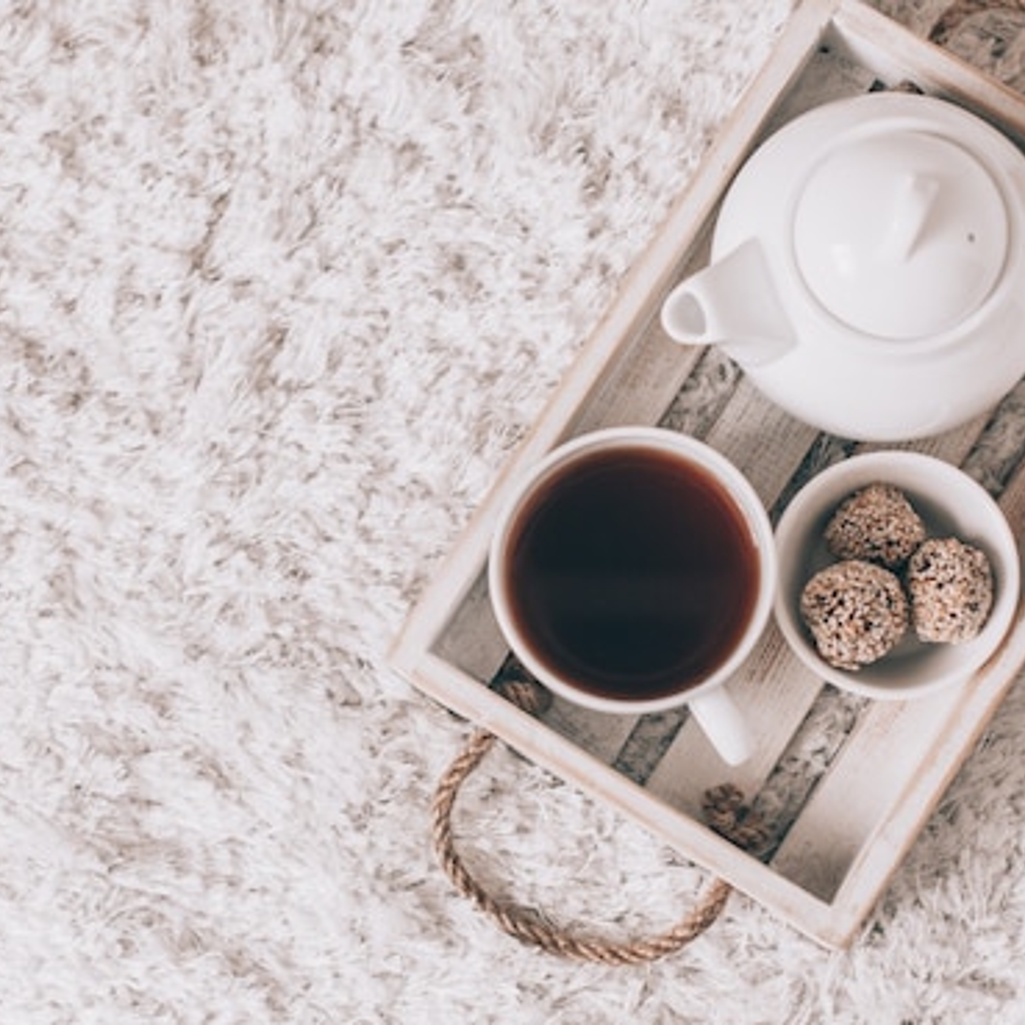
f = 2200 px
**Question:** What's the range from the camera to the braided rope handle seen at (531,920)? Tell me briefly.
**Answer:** Maybe 885 mm.

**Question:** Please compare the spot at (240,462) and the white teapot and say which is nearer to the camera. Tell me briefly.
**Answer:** That's the white teapot.

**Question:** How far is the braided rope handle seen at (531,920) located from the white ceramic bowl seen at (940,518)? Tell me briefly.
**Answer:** Approximately 235 mm.

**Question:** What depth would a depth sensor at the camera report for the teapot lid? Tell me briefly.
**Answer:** It's about 693 mm away.

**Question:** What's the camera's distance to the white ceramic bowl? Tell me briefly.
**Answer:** 790 mm or so.

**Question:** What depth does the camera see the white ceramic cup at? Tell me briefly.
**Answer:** I'd estimate 780 mm.

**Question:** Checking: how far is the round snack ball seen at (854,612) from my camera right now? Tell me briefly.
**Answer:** I'd say 761 mm.

